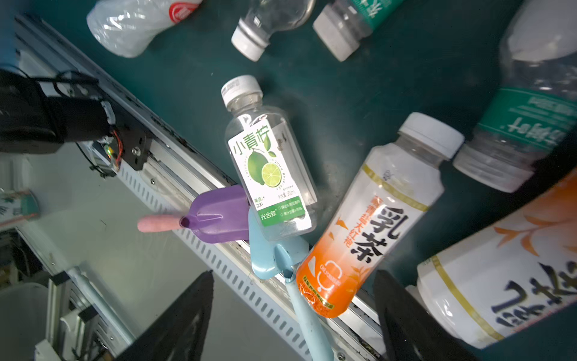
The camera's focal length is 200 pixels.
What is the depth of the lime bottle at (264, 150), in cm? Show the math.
Real size: about 15.9 cm
Opposite edges: (235, 78), (298, 234)
Apparent size = sqrt((298 - 235)^2 + (234 - 78)^2) = 168 px
Depth = focal length * real size / apparent size = 200 * 15.9 / 168 = 18.9 cm
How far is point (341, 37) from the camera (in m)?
0.160
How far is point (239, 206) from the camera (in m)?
0.267
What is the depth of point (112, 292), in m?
0.442
